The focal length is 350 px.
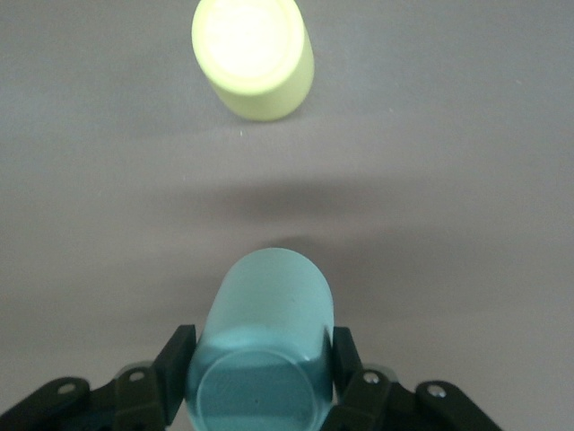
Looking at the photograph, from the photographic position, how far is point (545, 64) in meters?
0.25

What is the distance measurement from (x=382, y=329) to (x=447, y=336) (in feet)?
0.19

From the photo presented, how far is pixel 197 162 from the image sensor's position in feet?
0.87

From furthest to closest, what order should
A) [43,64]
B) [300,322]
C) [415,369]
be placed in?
1. [415,369]
2. [43,64]
3. [300,322]

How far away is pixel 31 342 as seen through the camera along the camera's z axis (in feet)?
0.98

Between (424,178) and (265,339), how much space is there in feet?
0.65

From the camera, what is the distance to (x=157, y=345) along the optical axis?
0.30m

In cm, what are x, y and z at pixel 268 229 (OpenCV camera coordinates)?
(-1.6, 1.0, 27.6)

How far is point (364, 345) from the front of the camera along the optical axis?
0.30 m

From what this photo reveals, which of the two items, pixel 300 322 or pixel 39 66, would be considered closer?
pixel 300 322

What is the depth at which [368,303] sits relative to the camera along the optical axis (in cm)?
29.0

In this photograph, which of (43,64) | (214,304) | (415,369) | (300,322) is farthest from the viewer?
(415,369)

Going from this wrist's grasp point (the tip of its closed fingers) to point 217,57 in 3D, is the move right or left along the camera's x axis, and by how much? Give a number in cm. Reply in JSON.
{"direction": "left", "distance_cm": 2.5}

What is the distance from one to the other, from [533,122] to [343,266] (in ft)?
0.59

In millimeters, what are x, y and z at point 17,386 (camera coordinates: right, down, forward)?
(-244, 152, 309)

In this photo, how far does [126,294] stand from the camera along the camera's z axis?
0.949 ft

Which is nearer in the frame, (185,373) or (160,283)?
(185,373)

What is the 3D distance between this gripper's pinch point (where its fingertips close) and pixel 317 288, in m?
0.04

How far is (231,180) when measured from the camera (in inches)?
10.54

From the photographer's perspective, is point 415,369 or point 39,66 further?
point 415,369

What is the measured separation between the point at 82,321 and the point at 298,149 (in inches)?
9.20

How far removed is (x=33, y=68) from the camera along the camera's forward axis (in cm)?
25.0

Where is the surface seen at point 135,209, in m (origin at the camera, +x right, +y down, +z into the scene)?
(-0.121, -0.006, 0.273)

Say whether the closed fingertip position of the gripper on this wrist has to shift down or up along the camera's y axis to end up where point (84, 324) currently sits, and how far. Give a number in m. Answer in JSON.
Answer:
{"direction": "down", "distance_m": 0.033}

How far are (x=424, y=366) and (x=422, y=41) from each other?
264 millimetres

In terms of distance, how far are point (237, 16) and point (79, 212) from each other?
0.20 m

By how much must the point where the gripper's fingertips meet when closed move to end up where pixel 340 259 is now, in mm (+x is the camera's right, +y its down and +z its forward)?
(52, -25, 118)
